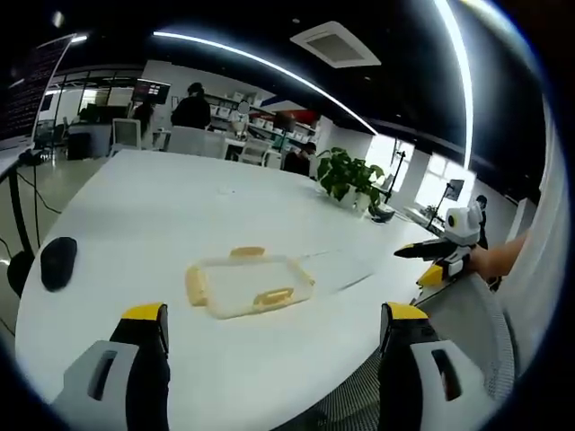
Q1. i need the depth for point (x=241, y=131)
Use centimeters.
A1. About 333.5 cm.

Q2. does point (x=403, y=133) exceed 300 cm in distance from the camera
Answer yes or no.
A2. yes

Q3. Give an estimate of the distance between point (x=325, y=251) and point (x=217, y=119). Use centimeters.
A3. Close to 379.8 cm.

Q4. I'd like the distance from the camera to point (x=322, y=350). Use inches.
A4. 7.7 in from the camera.

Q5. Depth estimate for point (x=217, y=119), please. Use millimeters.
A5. Depth: 3312 mm.

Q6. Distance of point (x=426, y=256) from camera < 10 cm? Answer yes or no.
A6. no

